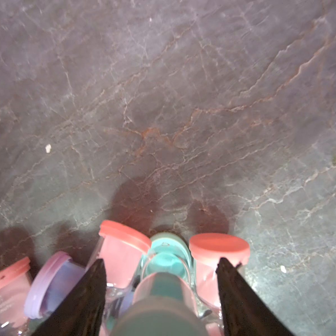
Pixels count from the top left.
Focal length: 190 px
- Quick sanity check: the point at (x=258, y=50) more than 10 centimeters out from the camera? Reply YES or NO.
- YES
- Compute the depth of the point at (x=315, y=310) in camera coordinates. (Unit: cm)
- Its depth is about 16.7 centimeters.
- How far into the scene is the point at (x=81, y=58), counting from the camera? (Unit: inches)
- Roughly 7.0 inches.
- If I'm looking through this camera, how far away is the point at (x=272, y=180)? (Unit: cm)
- The depth is 17.1 centimeters.
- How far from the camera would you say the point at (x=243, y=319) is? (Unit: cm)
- Looks like 7.6 centimeters.
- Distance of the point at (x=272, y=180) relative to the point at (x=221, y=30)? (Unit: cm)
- Close to 13.6 centimeters.
